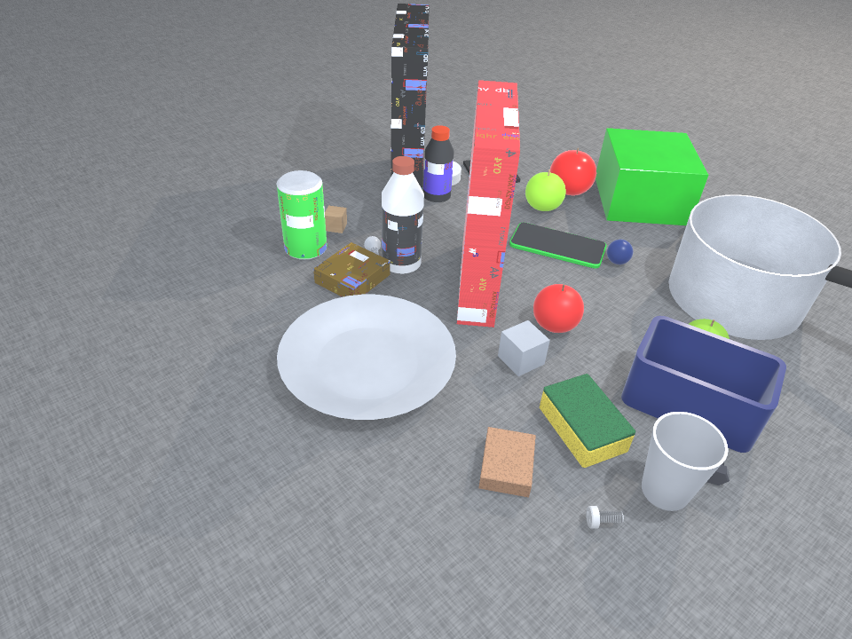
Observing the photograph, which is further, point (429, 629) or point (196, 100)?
point (196, 100)

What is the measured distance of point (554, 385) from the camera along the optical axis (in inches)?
31.26

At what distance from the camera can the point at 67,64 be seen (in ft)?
5.089

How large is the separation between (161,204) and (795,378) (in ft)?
3.302

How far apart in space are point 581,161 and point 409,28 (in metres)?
0.370

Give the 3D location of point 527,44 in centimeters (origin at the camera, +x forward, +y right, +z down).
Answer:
(177.6, 27.3, -73.7)

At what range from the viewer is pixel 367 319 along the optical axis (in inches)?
35.97

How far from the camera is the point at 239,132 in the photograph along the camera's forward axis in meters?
1.329

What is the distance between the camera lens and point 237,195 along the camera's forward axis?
115.3cm

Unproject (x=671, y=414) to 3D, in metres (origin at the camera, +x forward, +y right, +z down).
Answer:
(0.699, 0.259, 0.100)

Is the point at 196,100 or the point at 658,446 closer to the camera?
the point at 658,446

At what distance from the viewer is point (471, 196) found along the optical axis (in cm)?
78.8

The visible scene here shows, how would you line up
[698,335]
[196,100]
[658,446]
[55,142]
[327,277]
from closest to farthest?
[658,446], [698,335], [327,277], [55,142], [196,100]

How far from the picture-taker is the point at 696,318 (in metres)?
0.952

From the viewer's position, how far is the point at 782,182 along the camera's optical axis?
126.8 centimetres

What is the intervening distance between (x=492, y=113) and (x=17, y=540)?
698 mm

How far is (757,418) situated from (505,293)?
0.381 m
